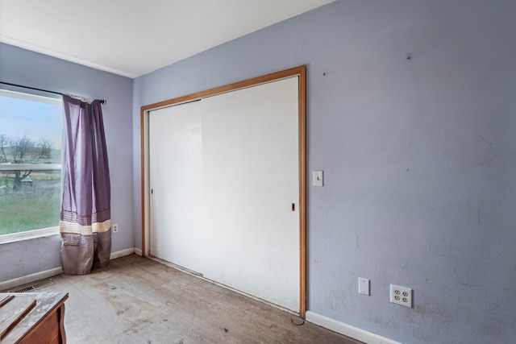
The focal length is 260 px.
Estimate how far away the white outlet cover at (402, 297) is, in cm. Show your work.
Endpoints: (390, 284), (411, 307)
Physical size ≈ 20.2 cm
Size in the image = √((411 - 390)² + (307 - 284)²) = 31 px
Depth = focal length × physical size / size in the image = 260 × 20.2 / 31 = 169.4 cm
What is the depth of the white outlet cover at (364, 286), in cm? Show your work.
Endpoints: (364, 278), (364, 295)
Physical size ≈ 12.0 cm
Size in the image = 295 - 278 = 17 px
Depth = focal length × physical size / size in the image = 260 × 12.0 / 17 = 183.5 cm
